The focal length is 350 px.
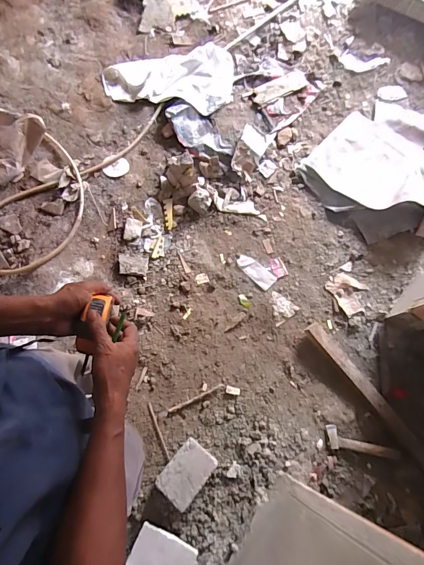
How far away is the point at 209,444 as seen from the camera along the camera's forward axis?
1290 millimetres

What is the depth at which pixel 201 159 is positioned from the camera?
1.694 meters

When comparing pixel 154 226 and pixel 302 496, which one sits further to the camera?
pixel 154 226

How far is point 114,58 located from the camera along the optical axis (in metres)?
1.747

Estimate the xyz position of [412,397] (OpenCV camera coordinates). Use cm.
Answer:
(79.3, 47.6, 153.2)

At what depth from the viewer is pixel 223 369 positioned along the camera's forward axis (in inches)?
55.25

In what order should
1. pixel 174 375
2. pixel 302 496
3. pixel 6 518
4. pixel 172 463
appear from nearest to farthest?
pixel 6 518, pixel 302 496, pixel 172 463, pixel 174 375

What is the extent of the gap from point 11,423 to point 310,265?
4.903 ft

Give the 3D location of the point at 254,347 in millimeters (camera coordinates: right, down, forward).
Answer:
(160, 274, 1467)

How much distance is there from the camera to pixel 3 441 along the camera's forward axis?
0.902 ft

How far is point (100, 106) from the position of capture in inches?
65.20

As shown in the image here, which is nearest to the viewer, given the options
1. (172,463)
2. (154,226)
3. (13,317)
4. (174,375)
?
(13,317)

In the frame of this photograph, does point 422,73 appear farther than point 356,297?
Yes

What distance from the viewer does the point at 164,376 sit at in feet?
4.426

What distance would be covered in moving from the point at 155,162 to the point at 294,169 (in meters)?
0.688

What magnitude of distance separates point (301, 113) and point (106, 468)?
6.461 feet

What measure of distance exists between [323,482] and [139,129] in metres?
1.708

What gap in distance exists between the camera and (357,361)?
148.8 cm

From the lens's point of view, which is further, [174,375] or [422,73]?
[422,73]

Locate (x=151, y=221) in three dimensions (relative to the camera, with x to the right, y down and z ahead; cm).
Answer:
(-29.0, -27.3, 157.1)

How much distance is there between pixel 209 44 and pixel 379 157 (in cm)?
105.3

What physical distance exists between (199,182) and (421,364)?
1.207 m

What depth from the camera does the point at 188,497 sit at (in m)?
1.151
